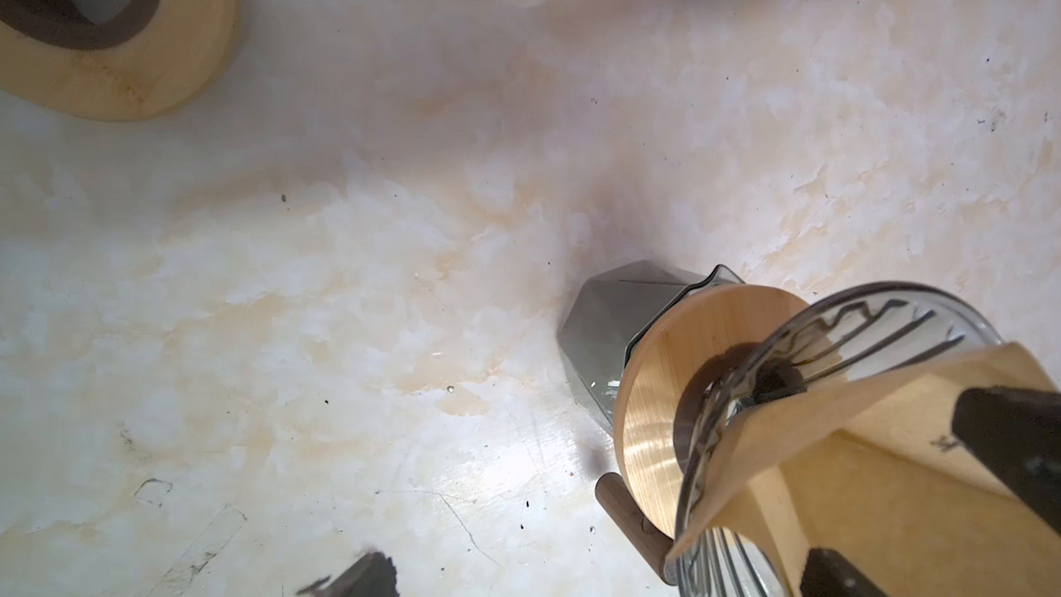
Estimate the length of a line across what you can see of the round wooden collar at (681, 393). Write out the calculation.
True span ≈ 8.2 cm
Endpoints: (627, 486), (745, 284)
Span in pixels = √((745 − 627)² + (486 − 284)²) = 234 px
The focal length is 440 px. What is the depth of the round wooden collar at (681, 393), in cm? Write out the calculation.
Depth = focal length × true span ÷ span in pixels = 440 × 8.2 ÷ 234 = 15.4 cm
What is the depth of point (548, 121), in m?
0.23
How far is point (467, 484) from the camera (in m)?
0.25
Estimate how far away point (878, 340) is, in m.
0.13
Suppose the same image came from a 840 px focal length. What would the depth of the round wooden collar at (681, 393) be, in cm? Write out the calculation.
Depth = focal length × true span ÷ span in pixels = 840 × 8.2 ÷ 234 = 29.4 cm
